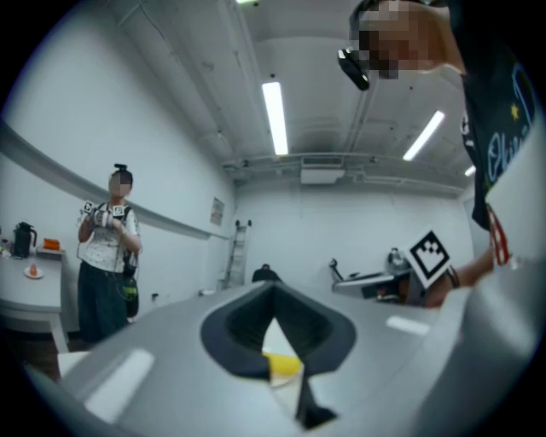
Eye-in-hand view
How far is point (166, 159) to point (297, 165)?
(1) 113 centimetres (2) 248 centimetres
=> 2
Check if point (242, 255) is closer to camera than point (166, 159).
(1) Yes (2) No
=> 2
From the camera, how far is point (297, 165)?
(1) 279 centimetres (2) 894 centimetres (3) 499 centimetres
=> 1
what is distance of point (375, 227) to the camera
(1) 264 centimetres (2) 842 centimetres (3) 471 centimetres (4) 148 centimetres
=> 1
